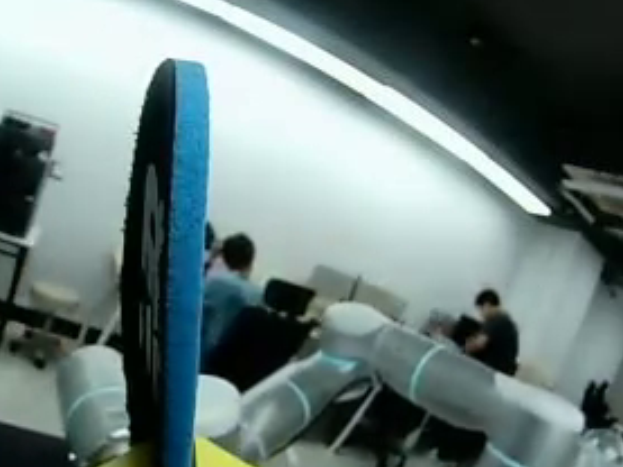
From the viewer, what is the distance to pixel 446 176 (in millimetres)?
4272

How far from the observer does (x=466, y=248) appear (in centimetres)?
453.5

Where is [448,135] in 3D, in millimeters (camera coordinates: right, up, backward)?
(1128, 770, -3663)

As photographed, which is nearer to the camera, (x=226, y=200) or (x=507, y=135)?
(x=226, y=200)

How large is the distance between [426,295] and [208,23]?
299.5 cm

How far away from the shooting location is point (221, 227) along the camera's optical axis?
3303 millimetres

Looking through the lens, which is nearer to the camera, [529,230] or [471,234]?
[471,234]

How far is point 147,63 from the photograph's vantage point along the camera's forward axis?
2.864 meters

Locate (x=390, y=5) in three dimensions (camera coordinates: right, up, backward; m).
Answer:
(0.680, 1.684, -3.267)

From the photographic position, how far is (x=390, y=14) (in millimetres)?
3285

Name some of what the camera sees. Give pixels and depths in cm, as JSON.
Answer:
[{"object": "blue insole", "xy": [172, 275], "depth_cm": 8.3}]

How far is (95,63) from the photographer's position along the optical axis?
269.7 cm

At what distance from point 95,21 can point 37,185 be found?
1209 mm

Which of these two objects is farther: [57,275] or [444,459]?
[444,459]

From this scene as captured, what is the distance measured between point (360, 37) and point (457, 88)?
3.264 feet

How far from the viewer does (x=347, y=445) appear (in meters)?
3.387

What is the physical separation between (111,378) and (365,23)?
3283 millimetres

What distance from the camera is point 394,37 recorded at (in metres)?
3.342
